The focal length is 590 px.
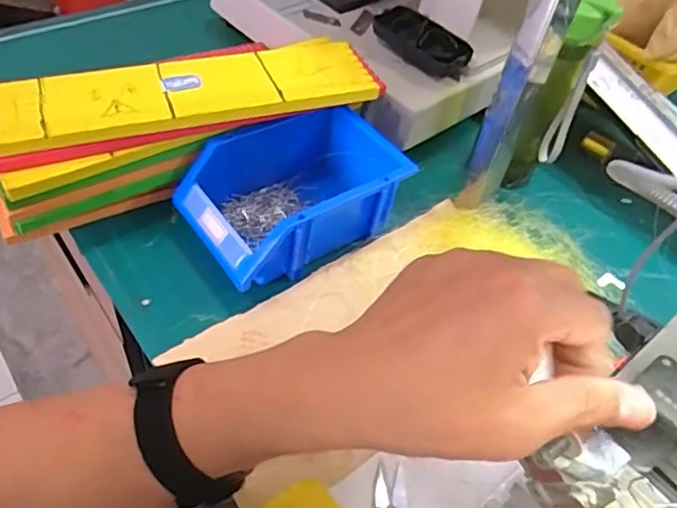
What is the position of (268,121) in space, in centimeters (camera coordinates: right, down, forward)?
(-6.4, -12.0, 52.9)

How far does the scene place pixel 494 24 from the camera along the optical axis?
638 mm

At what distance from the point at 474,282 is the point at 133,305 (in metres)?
0.329

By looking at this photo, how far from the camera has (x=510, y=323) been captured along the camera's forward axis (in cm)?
23.7

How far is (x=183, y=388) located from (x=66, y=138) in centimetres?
28.0

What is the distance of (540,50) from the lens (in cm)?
44.8

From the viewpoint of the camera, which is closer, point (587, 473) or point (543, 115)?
point (587, 473)

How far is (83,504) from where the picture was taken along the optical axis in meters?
0.278

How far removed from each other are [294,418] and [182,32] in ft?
2.468

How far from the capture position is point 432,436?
0.787 ft

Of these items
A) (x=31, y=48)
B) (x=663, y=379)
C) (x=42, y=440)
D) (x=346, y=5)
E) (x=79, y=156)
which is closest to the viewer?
(x=42, y=440)

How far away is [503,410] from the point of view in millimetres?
245

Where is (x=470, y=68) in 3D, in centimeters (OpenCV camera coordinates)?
(14.1, -19.9, 64.1)

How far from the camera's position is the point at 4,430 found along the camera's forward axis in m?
0.294

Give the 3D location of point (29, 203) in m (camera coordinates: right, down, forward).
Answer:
(-0.250, -0.041, 0.460)

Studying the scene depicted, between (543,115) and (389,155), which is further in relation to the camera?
(543,115)

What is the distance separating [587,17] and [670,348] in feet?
0.886

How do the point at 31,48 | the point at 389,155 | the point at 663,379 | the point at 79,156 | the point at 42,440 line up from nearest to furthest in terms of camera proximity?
the point at 42,440
the point at 663,379
the point at 79,156
the point at 389,155
the point at 31,48

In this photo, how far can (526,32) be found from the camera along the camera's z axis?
1.431 ft

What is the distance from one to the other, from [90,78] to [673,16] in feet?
1.960

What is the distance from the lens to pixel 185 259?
525mm

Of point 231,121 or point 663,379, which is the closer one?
point 663,379

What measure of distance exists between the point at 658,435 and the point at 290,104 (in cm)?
36.8
